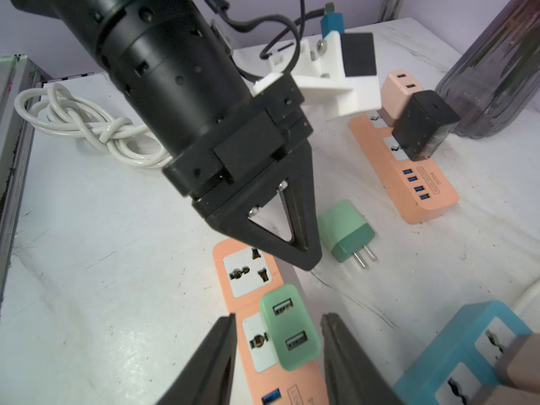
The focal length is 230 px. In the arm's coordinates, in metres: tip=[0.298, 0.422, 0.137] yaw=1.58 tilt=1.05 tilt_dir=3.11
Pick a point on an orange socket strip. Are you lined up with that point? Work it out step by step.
Orange socket strip: at (299, 384)
Where the gripper would land, going straight down: (273, 336)
Gap right in the picture: about 0.020 m
Gap up in the picture: about -0.023 m
Picture right, in the arm's axes = (cos(yaw), sin(yaw)) = (cos(1.58), sin(1.58)) = (-0.009, 1.000)
Picture up, in the arm's axes = (-sin(yaw), cos(yaw)) = (-1.000, -0.009)
Move = gap right * picture right + gap up * picture up = 0.020 * (-0.009, 1.000) + (-0.023) * (-1.000, -0.009) = (0.023, 0.020) m
Goal = tip + move = (0.298, 0.422) + (0.023, 0.020) = (0.321, 0.442) m
Distance to move = sqrt(0.023^2 + 0.020^2) = 0.030 m
Lined up (within 0.02 m)? 0.030 >= 0.02, so no
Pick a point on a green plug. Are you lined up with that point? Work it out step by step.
Green plug: at (347, 232)
Where the gripper would land, going straight down: (273, 336)
Gap right in the picture: about 0.070 m
Gap up in the picture: about 0.084 m
Picture right, in the arm's axes = (cos(yaw), sin(yaw)) = (cos(1.58), sin(1.58)) = (-0.009, 1.000)
Picture up, in the arm's axes = (-sin(yaw), cos(yaw)) = (-1.000, -0.009)
Move = gap right * picture right + gap up * picture up = 0.070 * (-0.009, 1.000) + 0.084 * (-1.000, -0.009) = (-0.085, 0.069) m
Goal = tip + move = (0.298, 0.422) + (-0.085, 0.069) = (0.213, 0.491) m
Distance to move = sqrt((-0.085)^2 + 0.069^2) = 0.109 m
Lined up (within 0.02 m)? 0.109 >= 0.02, so no
